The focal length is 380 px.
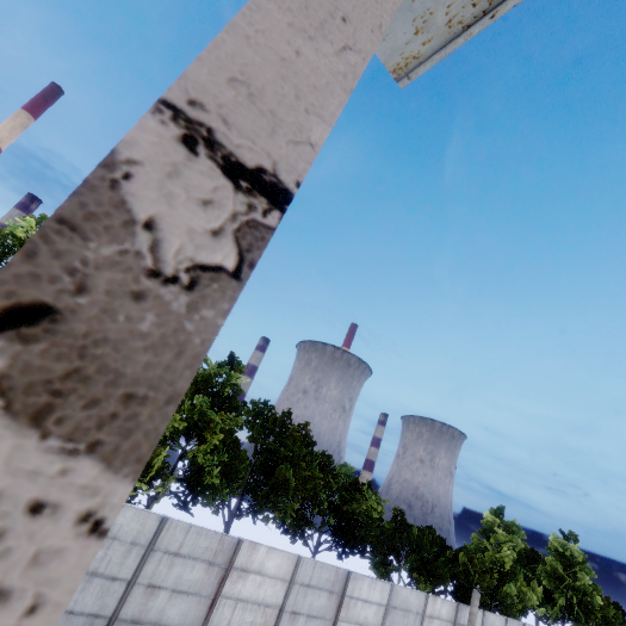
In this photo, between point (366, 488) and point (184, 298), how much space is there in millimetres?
26558

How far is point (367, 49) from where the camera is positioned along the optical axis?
1.06m

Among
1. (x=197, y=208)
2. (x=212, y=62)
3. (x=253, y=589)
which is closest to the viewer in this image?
(x=197, y=208)

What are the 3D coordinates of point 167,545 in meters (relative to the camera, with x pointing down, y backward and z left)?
(7.50, -12.77, 4.66)

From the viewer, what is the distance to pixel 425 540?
25.4 meters

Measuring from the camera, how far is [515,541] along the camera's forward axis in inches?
1133

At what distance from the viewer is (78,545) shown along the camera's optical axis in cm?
55

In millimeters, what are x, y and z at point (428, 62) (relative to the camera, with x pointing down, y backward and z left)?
(-1352, -2002, -627)

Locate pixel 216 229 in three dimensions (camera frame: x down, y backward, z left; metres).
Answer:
(-0.16, -0.72, 0.18)

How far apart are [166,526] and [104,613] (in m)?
2.54

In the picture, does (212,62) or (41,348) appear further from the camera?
(212,62)

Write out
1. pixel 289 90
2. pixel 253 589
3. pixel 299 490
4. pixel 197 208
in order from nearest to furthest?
pixel 197 208 → pixel 289 90 → pixel 253 589 → pixel 299 490

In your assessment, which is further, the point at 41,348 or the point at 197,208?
the point at 197,208

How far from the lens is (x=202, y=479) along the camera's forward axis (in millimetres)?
16356

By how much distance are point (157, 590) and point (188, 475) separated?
14.6 ft

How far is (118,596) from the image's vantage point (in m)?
11.9

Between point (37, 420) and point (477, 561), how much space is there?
1434 inches

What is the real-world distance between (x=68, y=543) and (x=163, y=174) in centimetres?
57

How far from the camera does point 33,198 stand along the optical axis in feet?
271

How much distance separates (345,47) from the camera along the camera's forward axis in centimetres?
100

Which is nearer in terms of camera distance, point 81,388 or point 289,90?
point 81,388

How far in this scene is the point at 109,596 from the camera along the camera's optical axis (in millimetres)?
11769

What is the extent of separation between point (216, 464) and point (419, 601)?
1284 cm
